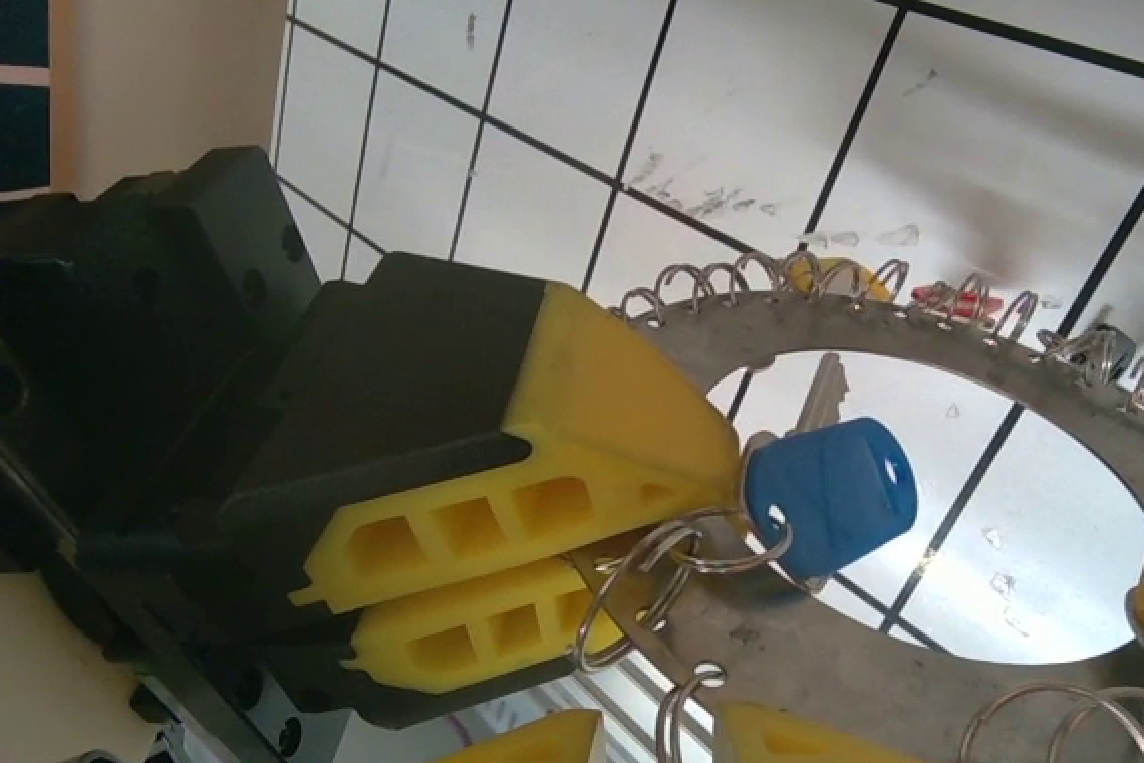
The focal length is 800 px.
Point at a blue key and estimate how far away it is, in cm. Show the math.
Location: (829, 494)
Endpoints: (804, 433), (860, 559)
Apparent size = sqrt((860 - 804)^2 + (559 - 433)^2) = 138 px
True size: about 2.1 cm
Depth = focal length * true size / apparent size = 800 * 2.1 / 138 = 12.2 cm
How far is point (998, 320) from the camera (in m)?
0.269
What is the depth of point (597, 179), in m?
0.371
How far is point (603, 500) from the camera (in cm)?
11.2
